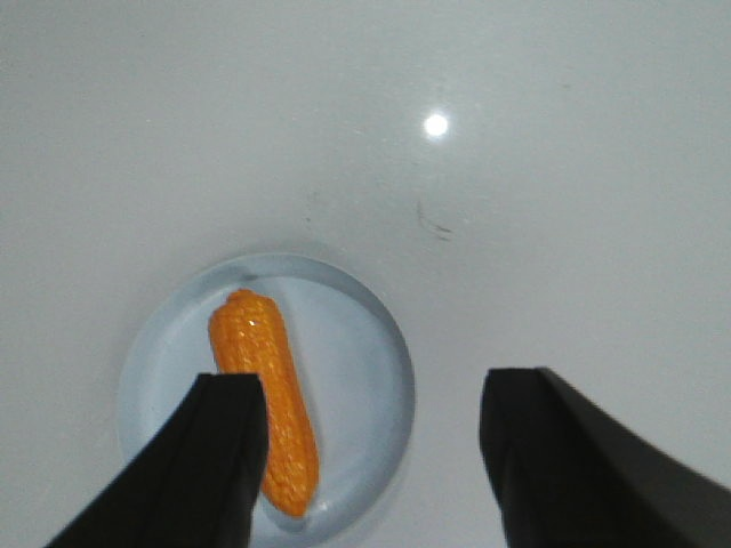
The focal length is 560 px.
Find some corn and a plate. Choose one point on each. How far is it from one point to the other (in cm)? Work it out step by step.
Corn: at (247, 331), depth ≈ 32.2 cm
Plate: at (346, 341), depth ≈ 36.0 cm
Gap across the image ≈ 5.7 cm
Depth gap = 36.0 − 32.2 = 3.8 cm
Distance = √(gap across the image² + depth gap²) = √(5.7² + 3.8²) = 6.9 cm
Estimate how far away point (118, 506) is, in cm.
7.5
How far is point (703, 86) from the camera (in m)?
0.386
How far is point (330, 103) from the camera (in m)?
0.399
